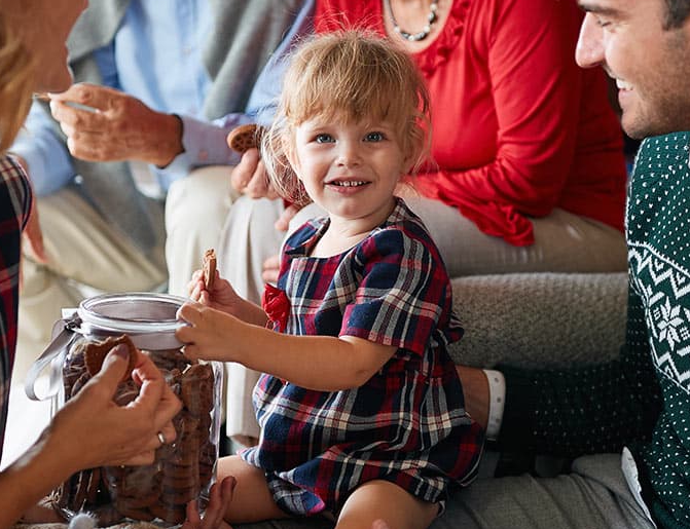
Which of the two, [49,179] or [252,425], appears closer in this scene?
[252,425]

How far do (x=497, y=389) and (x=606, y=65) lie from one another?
0.48m

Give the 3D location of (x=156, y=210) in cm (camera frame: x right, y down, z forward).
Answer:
(-41, -12, 250)

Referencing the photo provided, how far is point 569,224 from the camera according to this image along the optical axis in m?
2.04

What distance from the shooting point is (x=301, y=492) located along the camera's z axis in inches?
54.9

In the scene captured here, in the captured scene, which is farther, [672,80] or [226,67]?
[226,67]

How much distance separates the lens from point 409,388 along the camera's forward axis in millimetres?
1397

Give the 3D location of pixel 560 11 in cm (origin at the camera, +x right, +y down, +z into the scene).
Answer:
(37, -44, 202)

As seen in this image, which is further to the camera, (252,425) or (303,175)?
(252,425)

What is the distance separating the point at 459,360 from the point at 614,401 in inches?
9.1

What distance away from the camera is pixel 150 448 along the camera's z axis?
1.09 meters

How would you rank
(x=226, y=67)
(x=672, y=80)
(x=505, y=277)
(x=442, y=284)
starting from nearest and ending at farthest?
1. (x=672, y=80)
2. (x=442, y=284)
3. (x=505, y=277)
4. (x=226, y=67)

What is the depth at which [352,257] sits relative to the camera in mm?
1387

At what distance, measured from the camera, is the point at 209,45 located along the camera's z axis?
238 cm

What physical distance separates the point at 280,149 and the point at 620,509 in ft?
2.13

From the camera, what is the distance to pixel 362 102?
4.61 feet

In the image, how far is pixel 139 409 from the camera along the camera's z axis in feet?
3.45

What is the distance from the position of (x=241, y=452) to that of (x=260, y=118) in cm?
54

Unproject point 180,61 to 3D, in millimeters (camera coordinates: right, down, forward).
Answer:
(-352, -435, 2463)

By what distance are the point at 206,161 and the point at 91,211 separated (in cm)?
37

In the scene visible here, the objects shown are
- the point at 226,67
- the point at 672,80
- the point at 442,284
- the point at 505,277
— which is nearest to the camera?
the point at 672,80

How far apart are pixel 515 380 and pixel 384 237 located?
31cm

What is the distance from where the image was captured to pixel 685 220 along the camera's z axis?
132 cm
